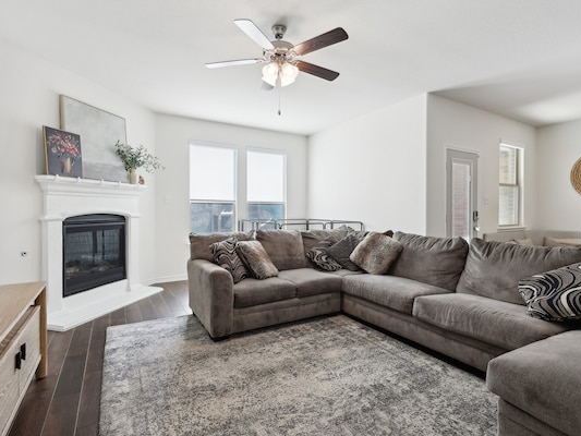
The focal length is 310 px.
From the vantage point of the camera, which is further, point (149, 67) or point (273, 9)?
point (149, 67)

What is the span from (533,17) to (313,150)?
4.05m

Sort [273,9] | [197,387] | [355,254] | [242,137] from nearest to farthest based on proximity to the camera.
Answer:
[197,387] < [273,9] < [355,254] < [242,137]

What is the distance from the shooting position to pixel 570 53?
3.07 metres

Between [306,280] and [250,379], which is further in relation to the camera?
[306,280]

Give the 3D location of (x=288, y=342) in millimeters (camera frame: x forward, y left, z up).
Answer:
(2589, 22, -1029)

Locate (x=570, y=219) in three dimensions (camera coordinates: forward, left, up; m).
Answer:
(5.46, -4.72, -0.03)

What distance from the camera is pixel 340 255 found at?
11.9 feet

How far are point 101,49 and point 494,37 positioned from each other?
11.7 feet

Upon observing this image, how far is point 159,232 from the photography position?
15.8 feet

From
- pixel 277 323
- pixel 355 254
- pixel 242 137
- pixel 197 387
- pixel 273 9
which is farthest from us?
pixel 242 137

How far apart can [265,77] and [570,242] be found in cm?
507

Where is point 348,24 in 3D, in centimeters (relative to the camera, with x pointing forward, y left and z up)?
(254, -46, 157)

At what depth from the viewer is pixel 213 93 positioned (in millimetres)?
3959

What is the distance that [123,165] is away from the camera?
4065 millimetres

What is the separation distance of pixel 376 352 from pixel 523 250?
4.65ft

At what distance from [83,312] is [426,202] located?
424 cm

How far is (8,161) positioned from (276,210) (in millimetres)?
4087

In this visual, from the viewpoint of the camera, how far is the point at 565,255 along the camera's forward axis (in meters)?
2.30

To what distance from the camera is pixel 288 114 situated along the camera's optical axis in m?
4.96

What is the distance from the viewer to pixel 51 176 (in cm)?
305

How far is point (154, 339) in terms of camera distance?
2627 millimetres

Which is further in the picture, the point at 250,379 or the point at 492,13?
the point at 492,13
